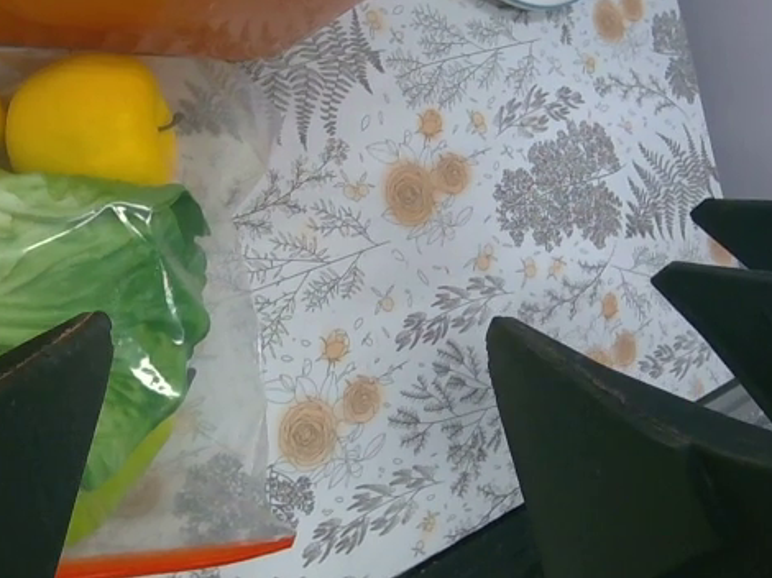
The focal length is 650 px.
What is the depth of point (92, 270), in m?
0.24
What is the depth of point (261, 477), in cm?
37.0
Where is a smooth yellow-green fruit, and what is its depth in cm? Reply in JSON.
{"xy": [89, 115], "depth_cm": 26.8}
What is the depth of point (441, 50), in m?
0.46
